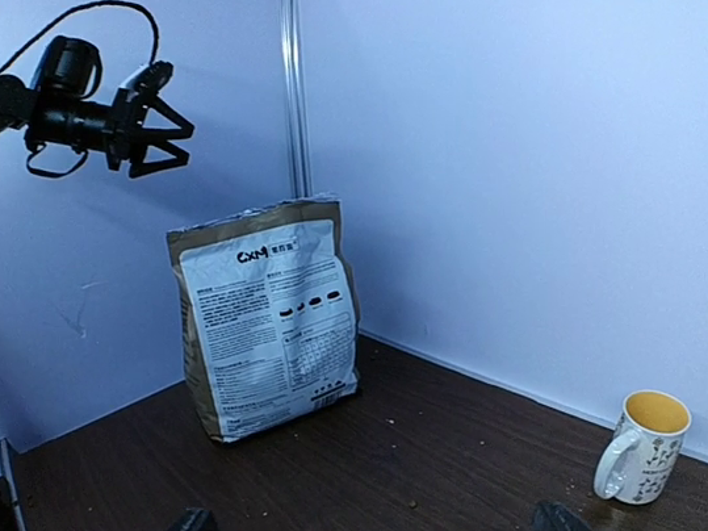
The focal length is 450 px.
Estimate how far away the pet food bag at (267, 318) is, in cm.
62.9
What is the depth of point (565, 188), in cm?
56.5
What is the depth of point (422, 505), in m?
0.49
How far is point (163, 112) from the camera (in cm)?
43.9
